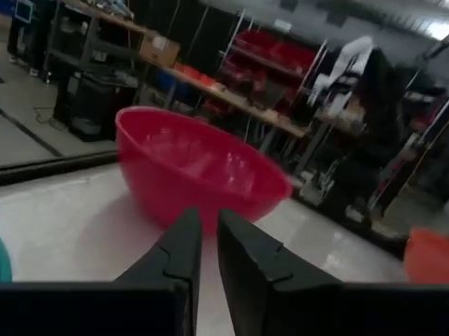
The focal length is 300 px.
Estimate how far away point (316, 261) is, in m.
0.480
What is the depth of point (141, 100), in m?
3.766
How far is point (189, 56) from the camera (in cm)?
378.5
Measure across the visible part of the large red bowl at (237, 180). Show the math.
Physical size ~ 19.4 cm
Edges: (118, 146), (268, 211)
Size in the image = sqrt((268 - 118)**2 + (211 - 146)**2) = 163 px
